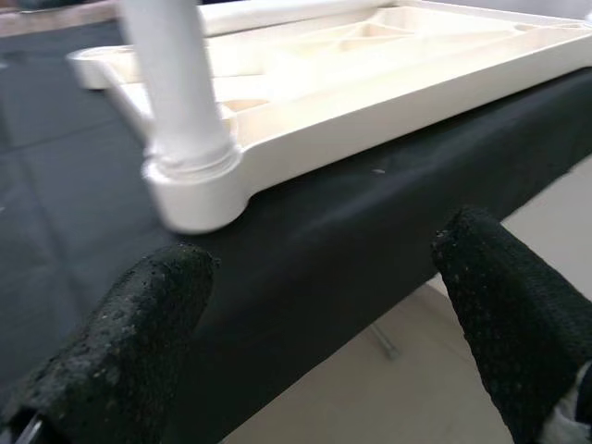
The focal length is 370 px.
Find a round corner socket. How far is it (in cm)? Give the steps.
Pixel: (198, 203)
Endpoints: (153, 196), (248, 191)
Span in pixels = sqrt((248 - 153)**2 + (196 - 191)**2) = 95 px
Physical span ~ 5.3 cm
Distance from the camera = focal length * physical span / span in pixels = 370 * 5.3 / 95 = 20.6 cm
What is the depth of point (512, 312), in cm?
6.8
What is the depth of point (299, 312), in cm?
21.7
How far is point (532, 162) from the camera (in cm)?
32.4
